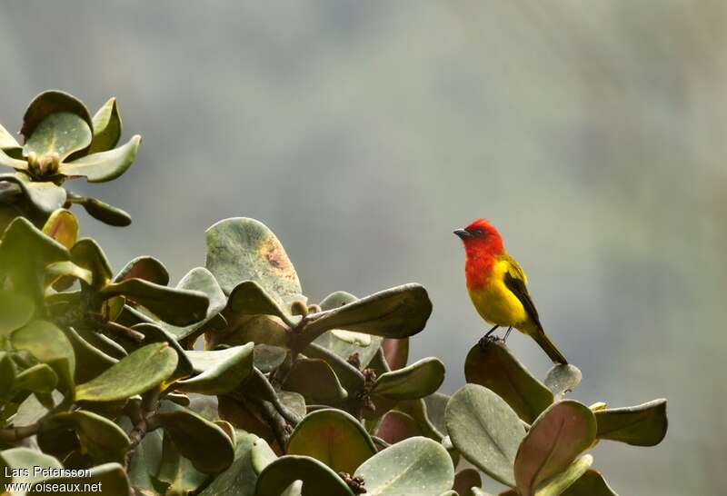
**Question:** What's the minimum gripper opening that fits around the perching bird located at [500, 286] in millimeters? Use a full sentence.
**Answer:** The real width of the perching bird located at [500, 286] is roughly 46 millimetres.

